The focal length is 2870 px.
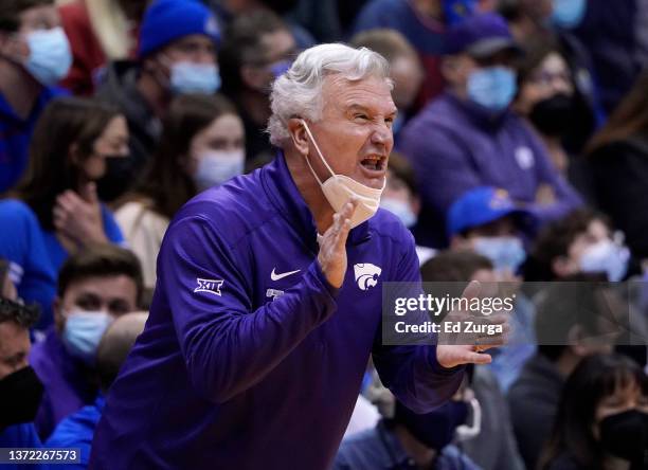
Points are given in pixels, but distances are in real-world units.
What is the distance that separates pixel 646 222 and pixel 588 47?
394 centimetres

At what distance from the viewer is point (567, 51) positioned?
19078 mm

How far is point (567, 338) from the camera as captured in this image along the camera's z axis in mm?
8711

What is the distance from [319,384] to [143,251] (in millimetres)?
5274

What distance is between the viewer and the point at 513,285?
7660 millimetres

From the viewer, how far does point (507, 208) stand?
14664 mm

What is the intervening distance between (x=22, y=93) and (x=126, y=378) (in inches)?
234

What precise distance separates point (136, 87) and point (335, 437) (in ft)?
23.6

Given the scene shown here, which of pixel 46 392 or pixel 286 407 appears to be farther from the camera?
pixel 46 392

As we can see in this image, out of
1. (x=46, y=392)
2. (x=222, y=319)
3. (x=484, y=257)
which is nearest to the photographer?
(x=222, y=319)

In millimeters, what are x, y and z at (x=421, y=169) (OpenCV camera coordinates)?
(528, -351, 15469)

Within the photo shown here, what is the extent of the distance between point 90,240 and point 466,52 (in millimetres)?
5172

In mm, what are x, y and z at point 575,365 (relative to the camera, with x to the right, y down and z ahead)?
(1046, 544, 11930)

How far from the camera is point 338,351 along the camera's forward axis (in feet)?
24.3

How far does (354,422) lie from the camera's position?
11141 mm

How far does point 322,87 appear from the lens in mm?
7441

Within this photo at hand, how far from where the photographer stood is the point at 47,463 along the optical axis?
8.27m

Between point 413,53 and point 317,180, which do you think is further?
point 413,53

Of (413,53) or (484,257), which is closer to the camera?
(484,257)

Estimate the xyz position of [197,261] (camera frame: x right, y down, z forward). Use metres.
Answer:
(-0.31, 0.07, 7.00)

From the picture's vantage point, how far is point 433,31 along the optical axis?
17859 mm

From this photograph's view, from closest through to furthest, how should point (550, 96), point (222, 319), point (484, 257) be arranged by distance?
point (222, 319), point (484, 257), point (550, 96)

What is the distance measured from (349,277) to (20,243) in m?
4.00
